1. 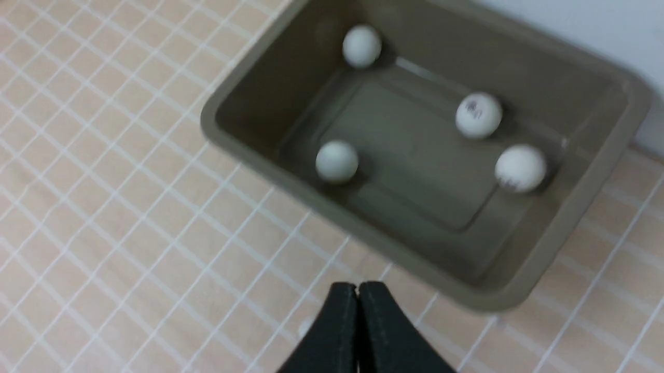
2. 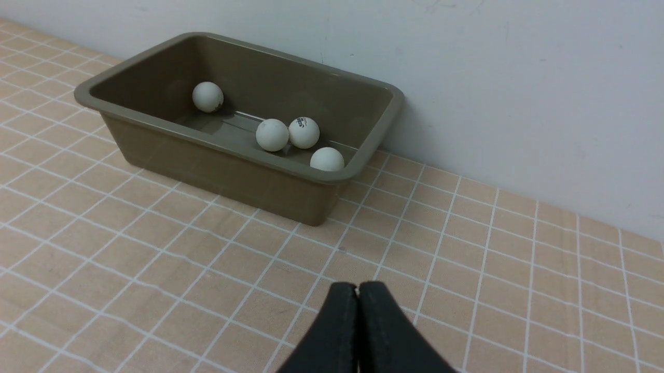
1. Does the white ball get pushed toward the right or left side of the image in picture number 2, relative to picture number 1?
left
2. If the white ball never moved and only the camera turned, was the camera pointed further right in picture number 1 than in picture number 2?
no
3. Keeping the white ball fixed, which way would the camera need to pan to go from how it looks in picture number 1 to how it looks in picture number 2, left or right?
right
